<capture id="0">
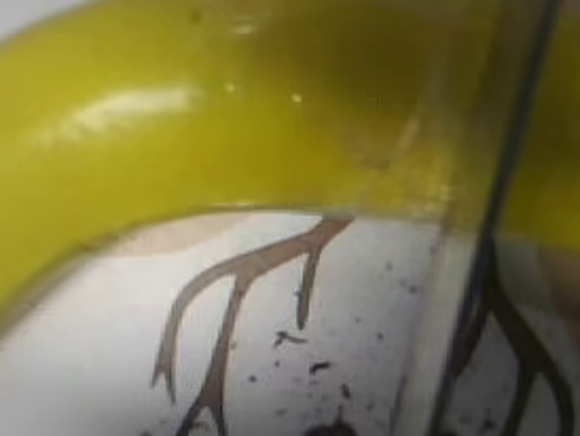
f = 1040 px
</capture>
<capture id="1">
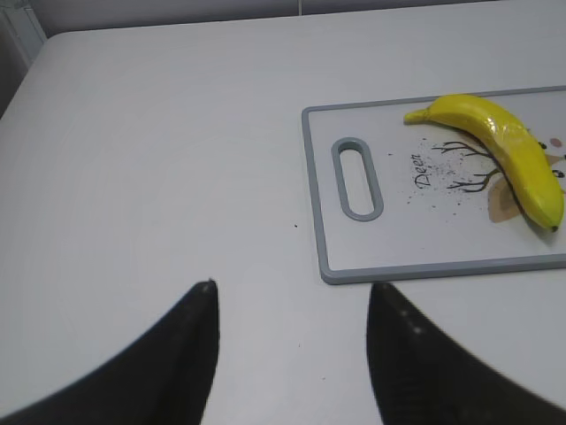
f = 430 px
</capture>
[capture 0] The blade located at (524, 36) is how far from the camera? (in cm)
13.8 centimeters.

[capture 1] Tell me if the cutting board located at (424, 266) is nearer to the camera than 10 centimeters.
No

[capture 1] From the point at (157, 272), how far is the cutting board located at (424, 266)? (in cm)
That's roughly 23.5 centimeters.

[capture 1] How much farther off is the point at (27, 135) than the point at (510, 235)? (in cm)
Looks like 12.8 centimeters.

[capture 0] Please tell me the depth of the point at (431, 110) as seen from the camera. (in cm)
13.9 centimeters or so.

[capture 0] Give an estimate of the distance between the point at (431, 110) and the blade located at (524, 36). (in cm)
I get 1.6 centimeters.

